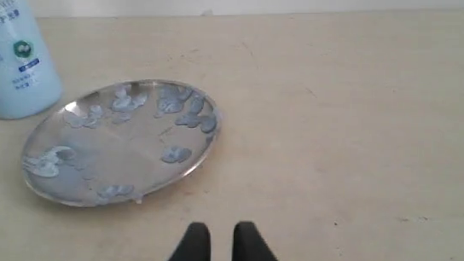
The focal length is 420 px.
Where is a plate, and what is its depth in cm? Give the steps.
Pixel: (121, 142)
Edges: (22, 150), (216, 136)
Span in the image = sqrt((216 - 22)^2 + (150 - 136)^2) = 195 px
Real span ≈ 20.0 cm
Distance from the camera = focal length * real span / span in the image = 420 * 20.0 / 195 = 43.1 cm
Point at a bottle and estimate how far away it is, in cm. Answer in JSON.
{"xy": [8, 45], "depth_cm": 46.5}
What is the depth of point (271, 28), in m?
0.637
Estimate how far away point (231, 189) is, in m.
0.371
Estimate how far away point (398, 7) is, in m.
0.617
